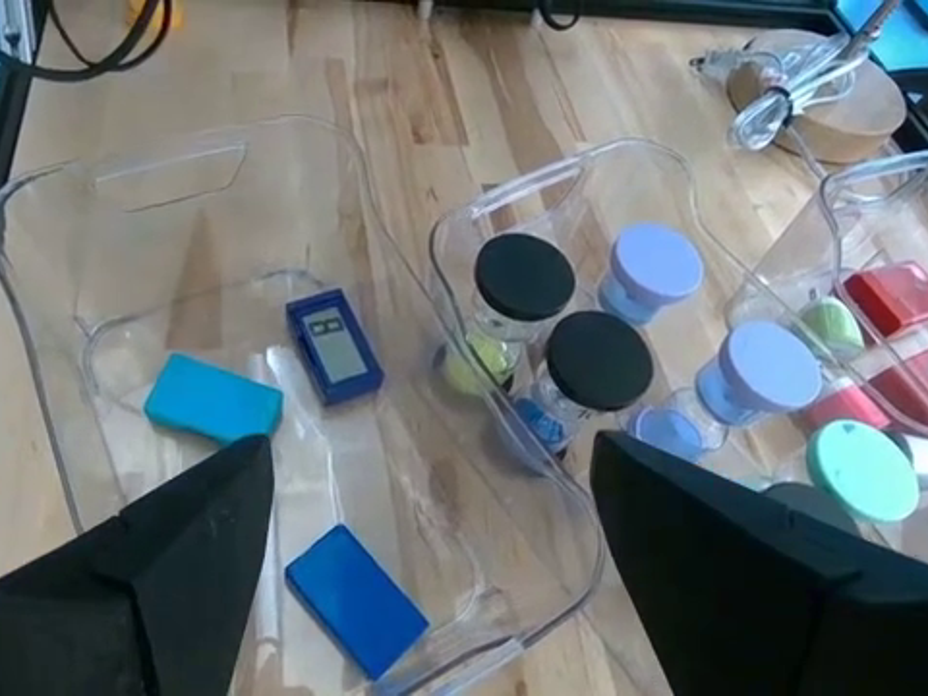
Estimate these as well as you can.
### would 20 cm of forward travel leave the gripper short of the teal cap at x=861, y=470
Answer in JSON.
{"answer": false}

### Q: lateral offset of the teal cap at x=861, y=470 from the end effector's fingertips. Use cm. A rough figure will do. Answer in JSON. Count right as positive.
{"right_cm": 19}

